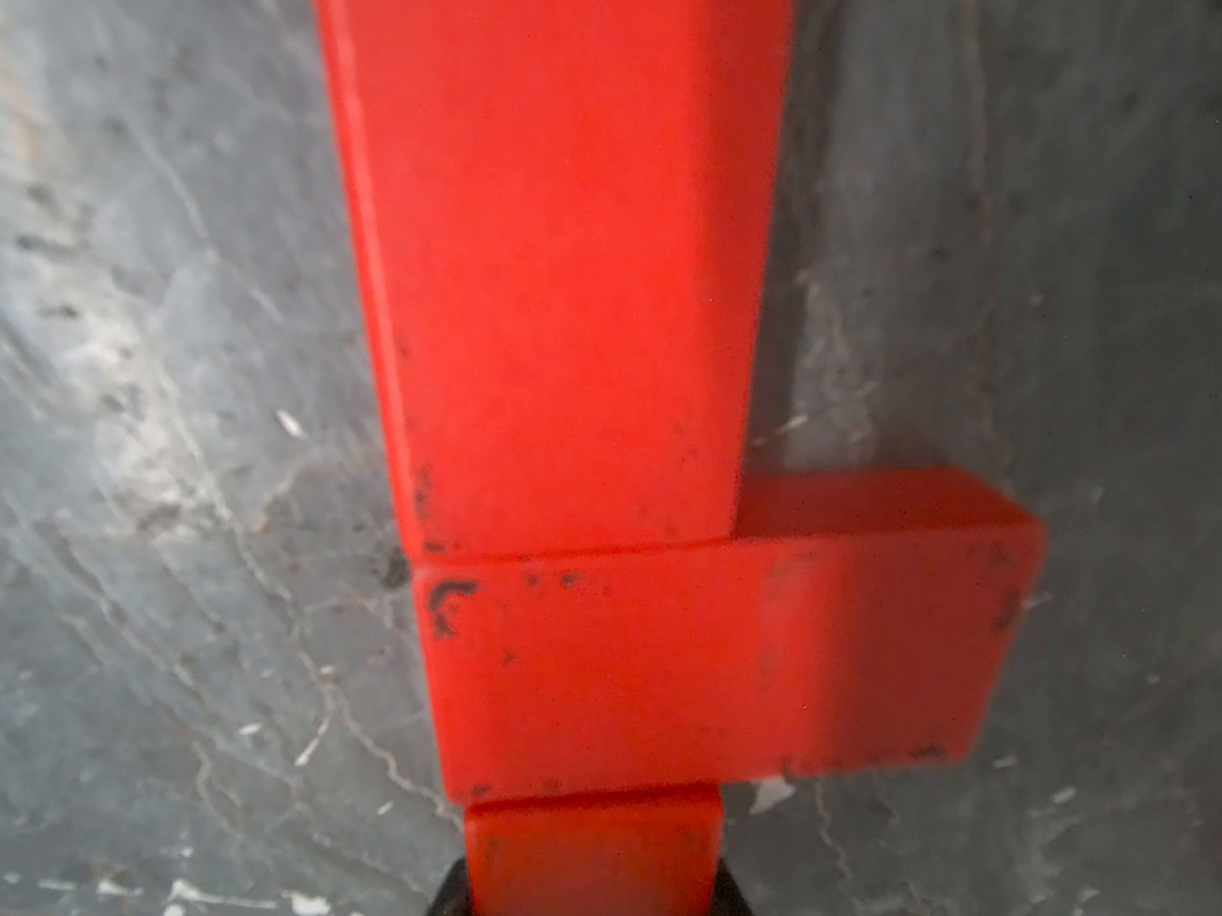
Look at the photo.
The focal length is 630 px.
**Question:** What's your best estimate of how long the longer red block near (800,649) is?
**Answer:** Approximately 61 millimeters.

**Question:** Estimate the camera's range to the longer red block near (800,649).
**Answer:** Approximately 66 millimeters.

